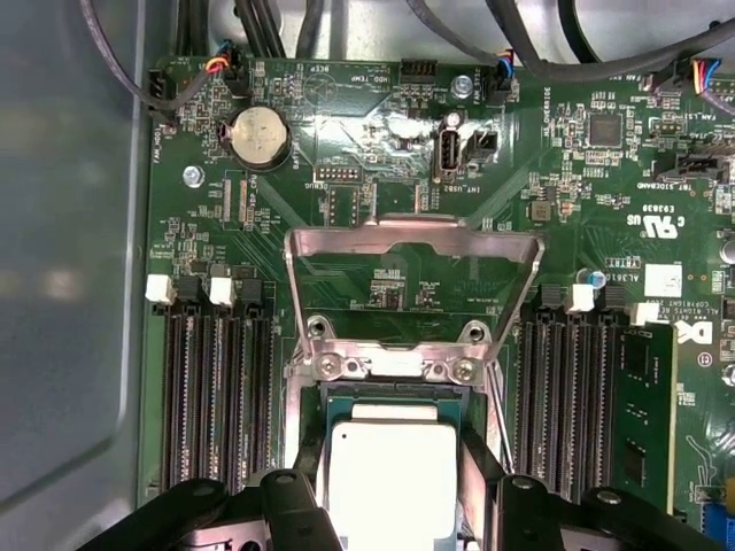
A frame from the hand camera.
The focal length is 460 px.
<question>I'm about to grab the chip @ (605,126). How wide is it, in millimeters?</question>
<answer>12mm</answer>
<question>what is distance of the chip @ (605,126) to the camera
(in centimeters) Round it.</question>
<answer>16cm</answer>
